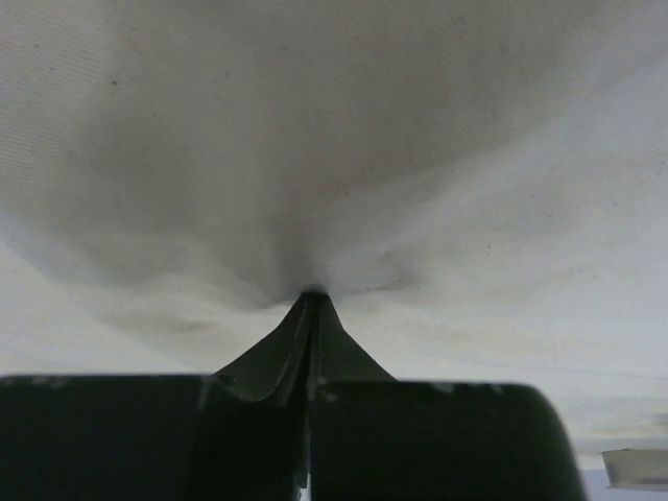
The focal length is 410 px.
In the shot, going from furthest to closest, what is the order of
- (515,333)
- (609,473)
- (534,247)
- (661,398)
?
(609,473) > (661,398) > (515,333) > (534,247)

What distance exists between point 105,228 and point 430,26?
92mm

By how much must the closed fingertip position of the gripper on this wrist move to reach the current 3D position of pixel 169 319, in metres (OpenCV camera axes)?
(-0.058, 0.009, 0.011)

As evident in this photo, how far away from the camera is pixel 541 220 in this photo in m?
0.104

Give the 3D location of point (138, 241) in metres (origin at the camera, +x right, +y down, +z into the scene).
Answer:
(-0.053, -0.003, 0.113)

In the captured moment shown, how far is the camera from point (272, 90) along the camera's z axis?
7.1cm

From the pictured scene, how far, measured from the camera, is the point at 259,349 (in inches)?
3.65

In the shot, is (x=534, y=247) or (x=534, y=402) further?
(x=534, y=247)

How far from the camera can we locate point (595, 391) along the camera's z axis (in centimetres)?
26.3

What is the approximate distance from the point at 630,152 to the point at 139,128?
9.8cm

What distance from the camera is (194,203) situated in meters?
0.096

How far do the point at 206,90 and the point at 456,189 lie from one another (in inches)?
2.21

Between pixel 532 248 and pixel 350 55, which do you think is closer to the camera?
pixel 350 55

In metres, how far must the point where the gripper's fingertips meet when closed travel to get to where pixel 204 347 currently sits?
0.072

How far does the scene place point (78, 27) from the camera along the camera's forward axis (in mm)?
62

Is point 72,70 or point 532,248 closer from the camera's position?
point 72,70

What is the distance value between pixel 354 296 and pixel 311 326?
3.3 centimetres

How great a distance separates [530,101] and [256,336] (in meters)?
0.138

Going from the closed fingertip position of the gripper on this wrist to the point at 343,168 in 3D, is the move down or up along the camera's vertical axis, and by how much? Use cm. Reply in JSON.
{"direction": "up", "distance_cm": 3.5}

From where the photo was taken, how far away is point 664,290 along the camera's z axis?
0.452 feet

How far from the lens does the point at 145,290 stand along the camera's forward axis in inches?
5.48

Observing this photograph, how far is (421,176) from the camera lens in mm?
89

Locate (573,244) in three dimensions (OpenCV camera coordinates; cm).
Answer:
(6.7, -0.2, 11.3)

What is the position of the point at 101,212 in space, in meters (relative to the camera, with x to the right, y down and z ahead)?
(-0.057, -0.010, 0.101)

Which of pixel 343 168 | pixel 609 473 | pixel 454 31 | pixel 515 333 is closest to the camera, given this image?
pixel 454 31

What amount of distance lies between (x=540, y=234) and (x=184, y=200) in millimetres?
91

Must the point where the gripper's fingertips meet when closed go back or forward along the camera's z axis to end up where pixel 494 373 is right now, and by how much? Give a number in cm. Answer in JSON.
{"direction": "forward", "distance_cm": 8.0}
